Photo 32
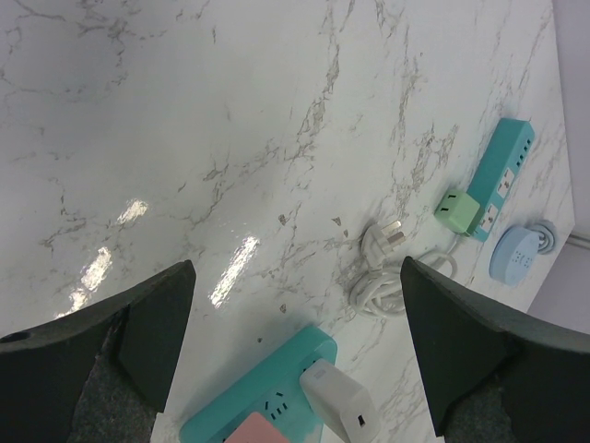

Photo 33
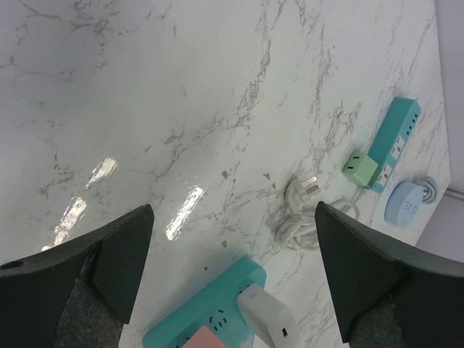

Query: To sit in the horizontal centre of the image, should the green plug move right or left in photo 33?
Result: left
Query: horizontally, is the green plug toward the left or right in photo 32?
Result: right
